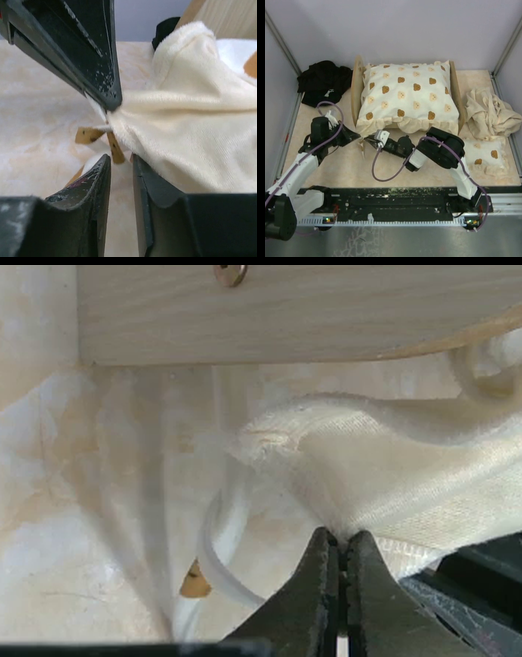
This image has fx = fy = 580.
1. Which of the two, the fabric at pixel (345, 530) or pixel (70, 539), is further from the camera?
[A] the fabric at pixel (345, 530)
[B] pixel (70, 539)
B
2. Which of the two, pixel (212, 615) or pixel (276, 469), is further from the camera?
[A] pixel (212, 615)
[B] pixel (276, 469)
A
3. Which of the two, pixel (390, 512) or pixel (56, 584), is further from the camera?
[A] pixel (390, 512)
[B] pixel (56, 584)
B
4. Which of the two, pixel (134, 396) or pixel (307, 278), is further from the camera?
[A] pixel (307, 278)
[B] pixel (134, 396)
B
5. Between pixel (56, 584) and pixel (134, 396), what's the distance?
[A] 0.074 m
[B] 0.039 m
[C] 0.141 m
[D] 0.269 m
A
